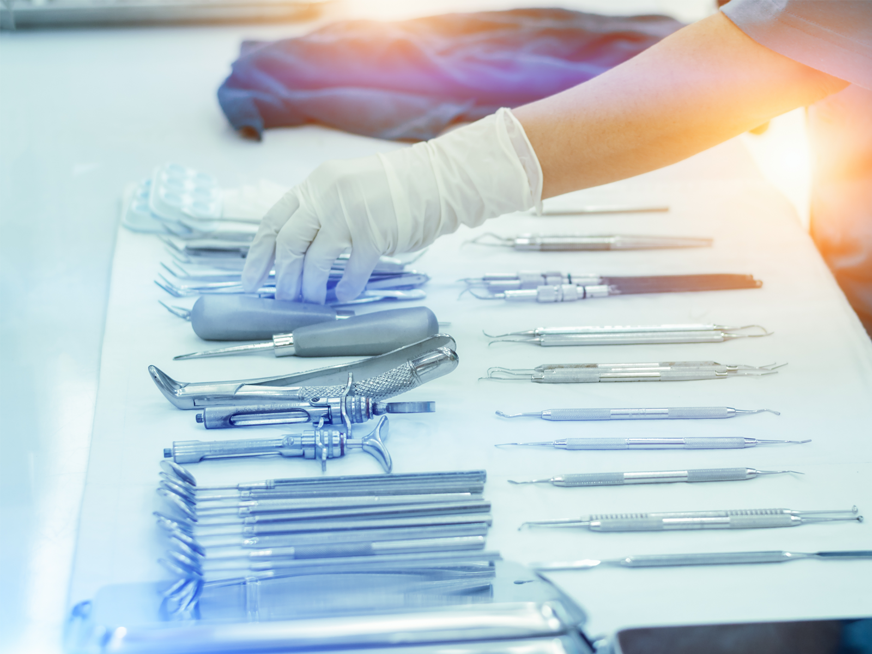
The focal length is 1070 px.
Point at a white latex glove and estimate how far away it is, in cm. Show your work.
Position in the image: (392, 206)
Edge pixels: (242, 271), (530, 148)
Size in the image = sqrt((530 - 242)**2 + (271 - 148)**2) = 313 px
Physical size ~ 18.6 cm
Distance = focal length * physical size / size in the image = 1070 * 18.6 / 313 = 63.6 cm
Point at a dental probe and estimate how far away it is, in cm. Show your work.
Position in the image: (698, 520)
Edge pixels: (518, 527), (861, 517)
Size in the image = sqrt((861 - 518)**2 + (527 - 517)**2) = 343 px
Physical size ~ 17.1 cm
Distance = focal length * physical size / size in the image = 1070 * 17.1 / 343 = 53.3 cm
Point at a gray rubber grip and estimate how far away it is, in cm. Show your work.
Position in the image: (252, 316)
Edge pixels: (191, 318), (334, 315)
Size in the image = sqrt((334 - 191)**2 + (318 - 315)**2) = 143 px
Physical size ~ 8.2 cm
Distance = focal length * physical size / size in the image = 1070 * 8.2 / 143 = 61.4 cm
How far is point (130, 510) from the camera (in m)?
0.53
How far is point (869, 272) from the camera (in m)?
0.70
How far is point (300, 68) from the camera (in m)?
0.84
